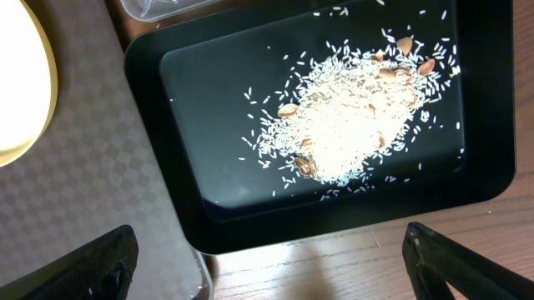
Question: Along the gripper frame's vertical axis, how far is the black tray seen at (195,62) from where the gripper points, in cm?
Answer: Up by 4.2 centimeters.

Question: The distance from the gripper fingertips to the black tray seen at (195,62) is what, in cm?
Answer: 18.6 centimeters.

